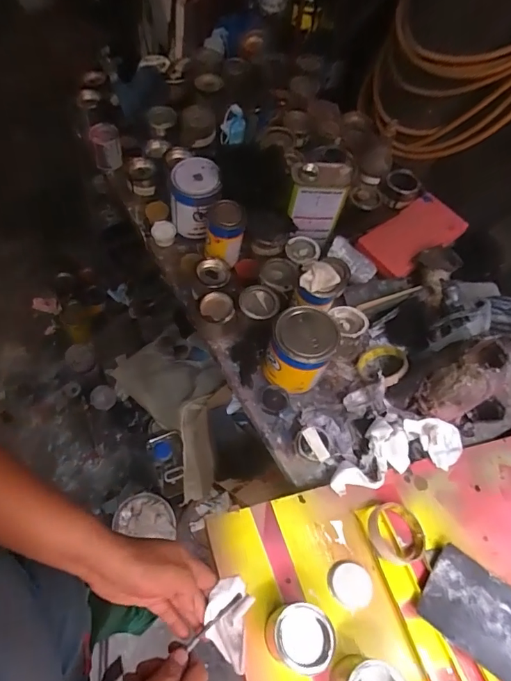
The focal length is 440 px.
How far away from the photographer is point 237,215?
0.86 meters

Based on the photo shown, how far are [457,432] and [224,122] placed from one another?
2.380 ft

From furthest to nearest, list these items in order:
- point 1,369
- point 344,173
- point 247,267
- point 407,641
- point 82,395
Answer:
point 1,369
point 82,395
point 247,267
point 344,173
point 407,641

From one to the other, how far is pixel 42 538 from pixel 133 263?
5.325ft

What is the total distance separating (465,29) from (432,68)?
3.19 inches

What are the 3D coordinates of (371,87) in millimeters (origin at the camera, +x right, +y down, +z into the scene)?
(250, -583, 1091)

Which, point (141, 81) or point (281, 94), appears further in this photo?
point (141, 81)

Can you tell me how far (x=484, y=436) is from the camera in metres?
0.80

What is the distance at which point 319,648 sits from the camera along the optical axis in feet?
1.65

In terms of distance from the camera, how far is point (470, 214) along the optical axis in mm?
1315

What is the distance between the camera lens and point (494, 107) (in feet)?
3.44

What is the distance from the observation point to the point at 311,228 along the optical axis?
2.918 feet

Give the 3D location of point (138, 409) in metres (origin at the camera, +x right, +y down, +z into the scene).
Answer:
(-0.398, 0.228, 1.365)

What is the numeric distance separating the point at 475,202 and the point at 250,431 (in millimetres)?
869

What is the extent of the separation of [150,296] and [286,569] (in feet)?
3.67

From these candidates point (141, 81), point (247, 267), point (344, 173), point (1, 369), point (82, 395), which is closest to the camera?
point (344, 173)

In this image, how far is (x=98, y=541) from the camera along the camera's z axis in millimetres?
394

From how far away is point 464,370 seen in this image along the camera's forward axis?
0.67 meters

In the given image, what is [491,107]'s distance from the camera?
1051 millimetres

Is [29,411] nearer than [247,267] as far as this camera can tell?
No

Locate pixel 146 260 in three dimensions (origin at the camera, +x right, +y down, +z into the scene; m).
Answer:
(-0.493, -0.339, 1.844)

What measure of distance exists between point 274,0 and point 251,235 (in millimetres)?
824

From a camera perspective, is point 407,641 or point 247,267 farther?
point 247,267
